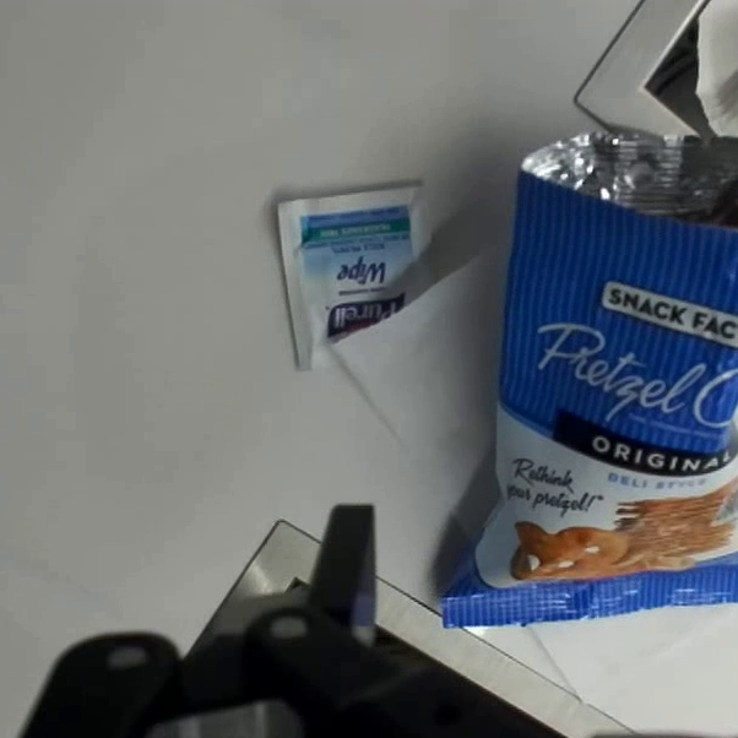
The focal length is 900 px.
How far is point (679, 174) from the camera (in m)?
0.279
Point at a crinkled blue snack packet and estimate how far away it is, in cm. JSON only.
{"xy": [627, 500], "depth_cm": 27.2}
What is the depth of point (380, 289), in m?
0.320
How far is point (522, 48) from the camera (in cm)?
30.8
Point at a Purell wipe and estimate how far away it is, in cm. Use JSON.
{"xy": [354, 237], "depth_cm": 31.4}
